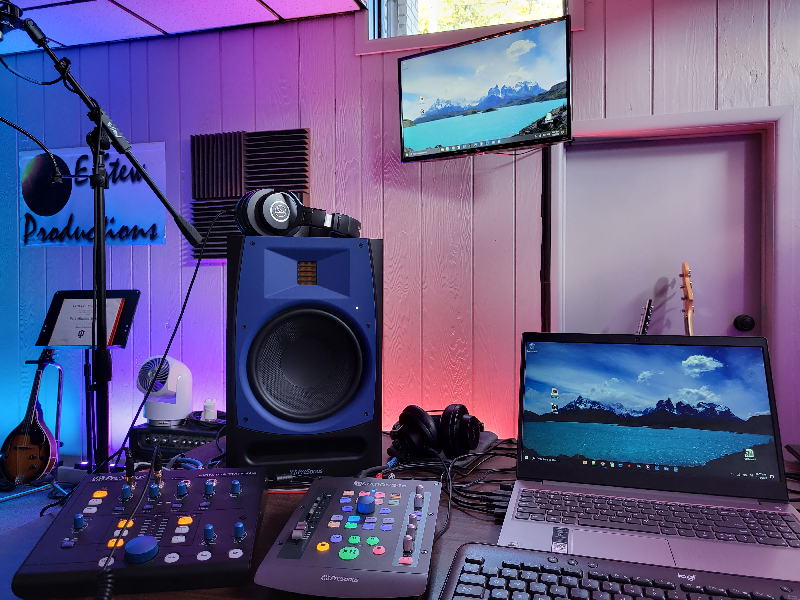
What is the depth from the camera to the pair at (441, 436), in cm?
113.5
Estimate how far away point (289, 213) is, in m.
1.026
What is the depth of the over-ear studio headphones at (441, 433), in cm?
113.5
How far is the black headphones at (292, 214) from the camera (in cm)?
107.0
